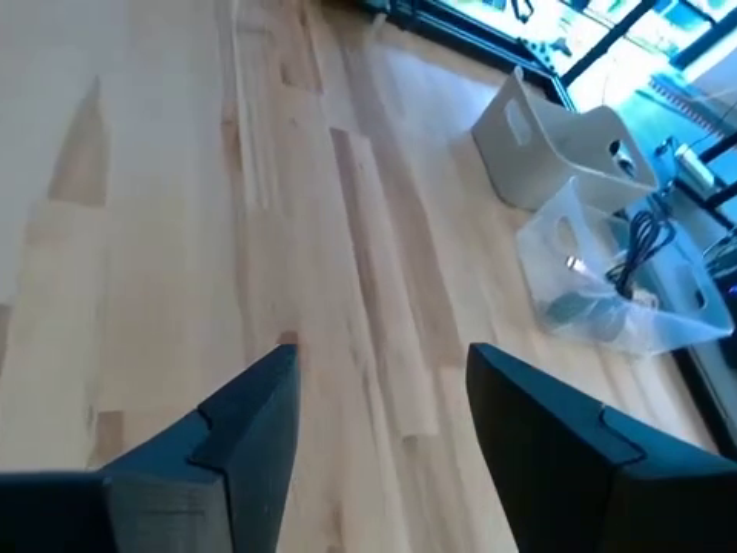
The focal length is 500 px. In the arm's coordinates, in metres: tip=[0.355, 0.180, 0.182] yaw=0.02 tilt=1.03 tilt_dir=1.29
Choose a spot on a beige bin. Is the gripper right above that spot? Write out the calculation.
Beige bin: pixel (544, 145)
Spot straight below the gripper: (200, 507)
Error right in the image ≈ 0.265 m
Error up in the image ≈ 0.335 m
Image right, in the arm's axes = (cos(yaw), sin(yaw)) = (cos(0.02), sin(0.02)) = (1.000, 0.020)
Image up, in the arm's axes = (-sin(yaw), cos(yaw)) = (-0.020, 1.000)
Move = error right · image right + error up · image up = 0.265 · (1.000, 0.020) + 0.335 · (-0.020, 1.000) = (0.258, 0.340) m
New position = tip + move = (0.355, 0.180) + (0.258, 0.340) = (0.613, 0.520) m
Distance to move = √(0.258² + 0.340²) = 0.427 m
Lined up (within 0.02 m)? 0.427 ≥ 0.02, so no
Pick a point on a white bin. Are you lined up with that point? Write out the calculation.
White bin: pixel (571, 232)
Spot straight below the gripper: (200, 507)
Error right in the image ≈ 0.287 m
Error up in the image ≈ 0.244 m
Image right, in the arm's axes = (cos(yaw), sin(yaw)) = (cos(0.02), sin(0.02)) = (1.000, 0.020)
Image up, in the arm's axes = (-sin(yaw), cos(yaw)) = (-0.020, 1.000)
Move = error right · image right + error up · image up = 0.287 · (1.000, 0.020) + 0.244 · (-0.020, 1.000) = (0.282, 0.250) m
New position = tip + move = (0.355, 0.180) + (0.282, 0.250) = (0.637, 0.430) m
Distance to move = √(0.282² + 0.250²) = 0.377 m
Lined up (within 0.02 m)? 0.377 ≥ 0.02, so no
